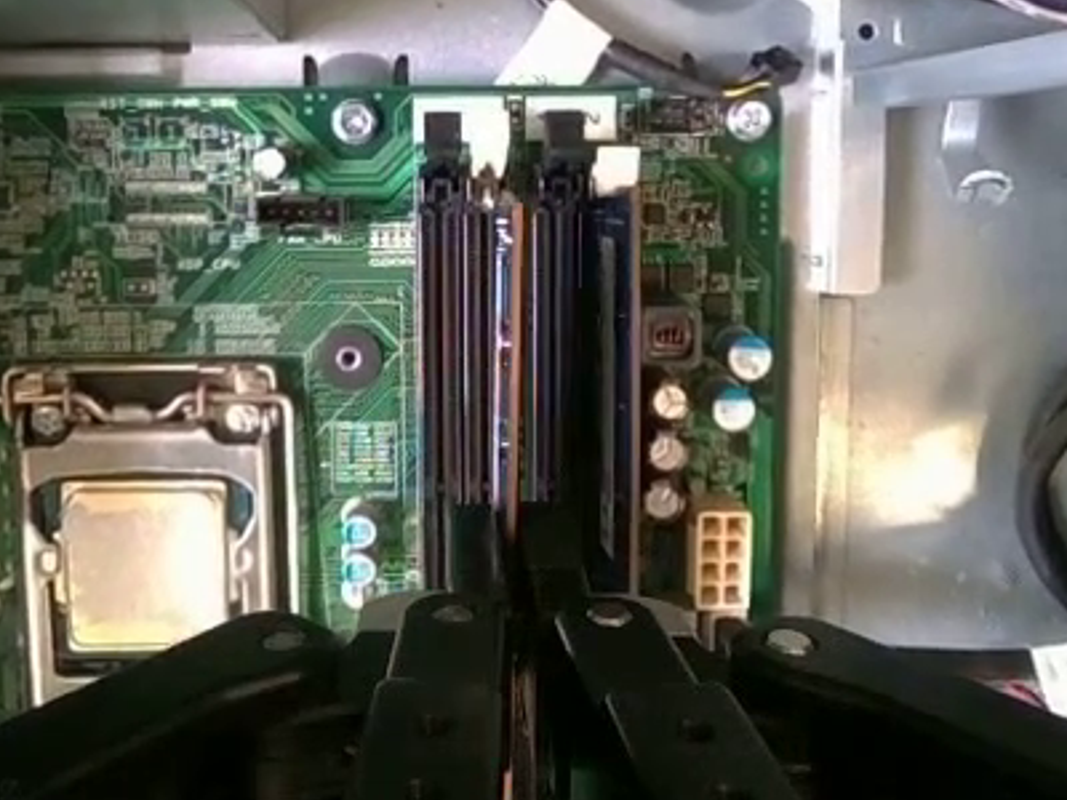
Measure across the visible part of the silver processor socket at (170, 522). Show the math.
Physical span ≈ 5.0 cm
Edge pixels: (24, 536), (295, 511)
Apparent span = √((295 − 24)² + (536 − 511)²) = 272 px
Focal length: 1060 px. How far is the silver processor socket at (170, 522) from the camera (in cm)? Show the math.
Distance = focal length × physical span / apparent span = 1060 × 5.0 / 272 = 19.5 cm
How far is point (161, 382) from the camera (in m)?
0.19
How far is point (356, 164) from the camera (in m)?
0.19
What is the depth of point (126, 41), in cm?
19.0
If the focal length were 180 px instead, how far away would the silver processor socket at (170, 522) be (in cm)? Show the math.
Distance = focal length × physical span / apparent span = 180 × 5.0 / 272 = 3.3 cm
